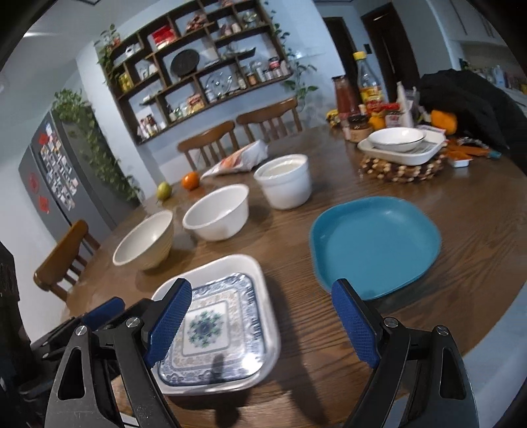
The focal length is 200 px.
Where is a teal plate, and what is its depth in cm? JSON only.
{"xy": [379, 243], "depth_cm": 18.5}
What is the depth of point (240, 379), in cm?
12.6
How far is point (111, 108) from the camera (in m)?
1.023
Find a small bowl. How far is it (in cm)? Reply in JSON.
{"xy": [211, 214], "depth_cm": 34.8}
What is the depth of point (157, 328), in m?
0.066
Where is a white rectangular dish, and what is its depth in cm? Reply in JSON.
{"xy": [242, 265], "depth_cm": 21.8}
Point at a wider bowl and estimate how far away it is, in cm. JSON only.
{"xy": [396, 137], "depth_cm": 29.2}
